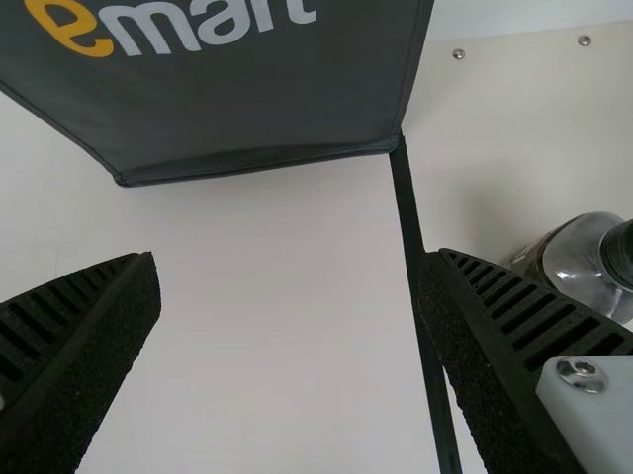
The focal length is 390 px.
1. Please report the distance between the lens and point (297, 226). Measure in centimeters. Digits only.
38.5
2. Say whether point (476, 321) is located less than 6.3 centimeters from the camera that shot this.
no
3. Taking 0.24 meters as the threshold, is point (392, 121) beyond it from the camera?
yes
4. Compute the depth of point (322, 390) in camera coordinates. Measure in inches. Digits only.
13.4
